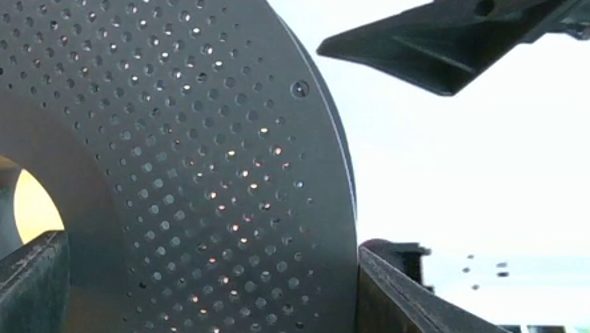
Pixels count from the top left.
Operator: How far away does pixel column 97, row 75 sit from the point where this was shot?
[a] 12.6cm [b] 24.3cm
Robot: [a]
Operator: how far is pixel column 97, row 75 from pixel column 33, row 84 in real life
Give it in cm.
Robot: 1.6cm
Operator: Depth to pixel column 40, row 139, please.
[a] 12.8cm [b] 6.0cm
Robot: [a]
